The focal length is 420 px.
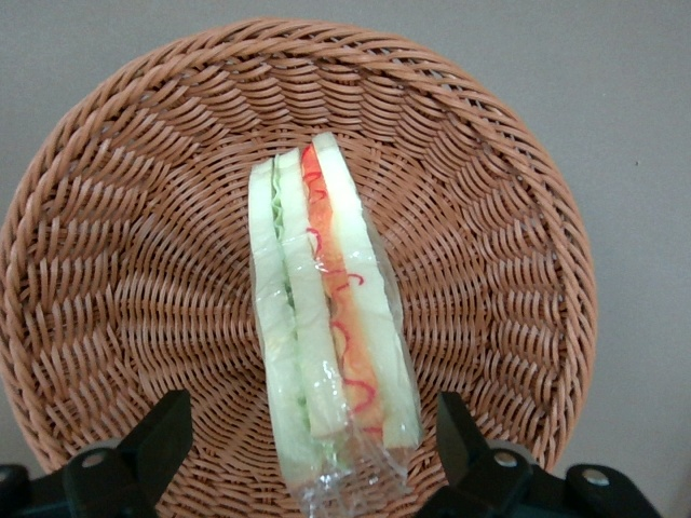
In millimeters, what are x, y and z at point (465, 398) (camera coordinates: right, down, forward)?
(70, 81, 251)

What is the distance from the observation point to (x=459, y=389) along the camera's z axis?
0.249 m

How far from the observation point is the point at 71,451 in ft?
0.722

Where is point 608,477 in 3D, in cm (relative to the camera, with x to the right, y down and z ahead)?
(5.9, 4.8, 9.4)

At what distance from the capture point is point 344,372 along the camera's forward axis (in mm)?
136

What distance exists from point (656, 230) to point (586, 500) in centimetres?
22.5

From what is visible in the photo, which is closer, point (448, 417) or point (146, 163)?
point (448, 417)

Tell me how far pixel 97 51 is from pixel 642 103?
1.026ft

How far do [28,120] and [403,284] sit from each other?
234mm

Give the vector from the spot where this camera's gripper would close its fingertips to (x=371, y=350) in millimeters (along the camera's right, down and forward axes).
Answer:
(20, -24, -24)

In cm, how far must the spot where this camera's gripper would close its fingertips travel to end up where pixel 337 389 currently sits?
3.3

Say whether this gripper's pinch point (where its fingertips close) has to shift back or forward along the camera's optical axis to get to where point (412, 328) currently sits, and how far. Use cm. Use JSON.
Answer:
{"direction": "forward", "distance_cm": 7.9}

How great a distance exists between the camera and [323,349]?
14.0 centimetres

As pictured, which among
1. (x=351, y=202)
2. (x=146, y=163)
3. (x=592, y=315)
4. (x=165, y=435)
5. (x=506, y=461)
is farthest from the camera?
(x=146, y=163)

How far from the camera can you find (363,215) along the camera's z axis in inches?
6.64

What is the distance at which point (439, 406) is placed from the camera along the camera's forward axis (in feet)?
0.456

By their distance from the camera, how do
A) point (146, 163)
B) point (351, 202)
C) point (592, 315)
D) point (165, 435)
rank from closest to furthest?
1. point (165, 435)
2. point (351, 202)
3. point (592, 315)
4. point (146, 163)

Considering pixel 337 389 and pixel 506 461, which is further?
pixel 337 389

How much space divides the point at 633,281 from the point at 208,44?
10.64 inches

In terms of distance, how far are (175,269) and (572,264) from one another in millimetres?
209

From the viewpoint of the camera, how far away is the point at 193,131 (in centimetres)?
21.6

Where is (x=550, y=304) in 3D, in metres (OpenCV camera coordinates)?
(0.100, 0.020, 0.207)

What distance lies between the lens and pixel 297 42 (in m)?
0.180

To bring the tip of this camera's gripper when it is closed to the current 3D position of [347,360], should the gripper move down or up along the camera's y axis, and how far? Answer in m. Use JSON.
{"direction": "up", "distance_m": 0.021}

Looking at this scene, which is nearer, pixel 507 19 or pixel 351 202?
pixel 351 202

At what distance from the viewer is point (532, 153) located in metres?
0.187

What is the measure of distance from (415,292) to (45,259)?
0.193m
